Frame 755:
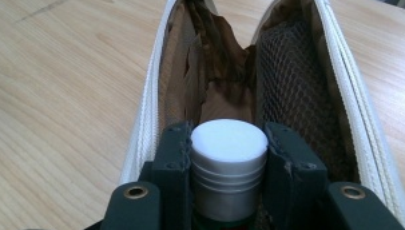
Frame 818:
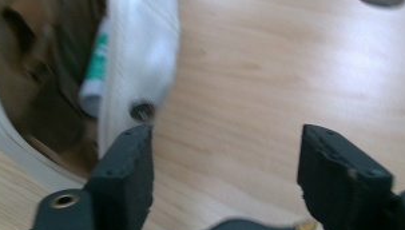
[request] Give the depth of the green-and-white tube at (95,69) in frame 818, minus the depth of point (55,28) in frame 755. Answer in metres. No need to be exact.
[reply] -0.10 m
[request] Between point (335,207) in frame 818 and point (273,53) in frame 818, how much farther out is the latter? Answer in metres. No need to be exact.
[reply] around 0.18 m
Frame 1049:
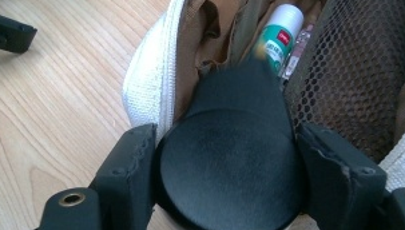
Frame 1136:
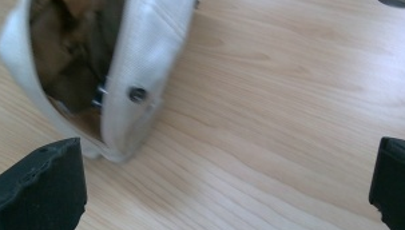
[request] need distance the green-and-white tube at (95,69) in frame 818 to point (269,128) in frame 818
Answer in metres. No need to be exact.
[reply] around 0.13 m
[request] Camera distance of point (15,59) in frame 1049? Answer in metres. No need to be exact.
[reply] around 0.22 m
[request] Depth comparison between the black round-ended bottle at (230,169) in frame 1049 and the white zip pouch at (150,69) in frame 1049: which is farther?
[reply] the white zip pouch
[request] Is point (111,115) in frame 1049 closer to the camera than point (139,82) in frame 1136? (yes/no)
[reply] no
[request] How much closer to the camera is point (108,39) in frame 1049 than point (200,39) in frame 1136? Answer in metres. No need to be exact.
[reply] 0.06 m
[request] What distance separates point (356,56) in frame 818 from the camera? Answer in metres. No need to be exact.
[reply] around 0.25 m
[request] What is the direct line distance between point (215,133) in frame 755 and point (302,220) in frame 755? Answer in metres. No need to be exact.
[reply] around 0.04 m
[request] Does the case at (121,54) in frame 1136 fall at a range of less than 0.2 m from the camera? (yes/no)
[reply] yes
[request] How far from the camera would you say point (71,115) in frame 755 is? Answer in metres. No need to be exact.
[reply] around 0.24 m
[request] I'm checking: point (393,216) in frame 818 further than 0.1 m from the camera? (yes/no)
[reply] no
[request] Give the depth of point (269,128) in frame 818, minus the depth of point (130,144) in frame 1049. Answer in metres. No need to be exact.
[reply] 0.12 m
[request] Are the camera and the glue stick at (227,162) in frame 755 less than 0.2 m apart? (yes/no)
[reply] yes
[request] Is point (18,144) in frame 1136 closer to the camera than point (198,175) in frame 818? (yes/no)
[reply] no
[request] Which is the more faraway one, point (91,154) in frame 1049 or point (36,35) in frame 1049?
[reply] point (36,35) in frame 1049
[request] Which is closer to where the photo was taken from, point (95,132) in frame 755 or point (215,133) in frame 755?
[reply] point (215,133) in frame 755
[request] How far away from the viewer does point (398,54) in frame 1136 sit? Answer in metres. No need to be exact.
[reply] around 0.27 m
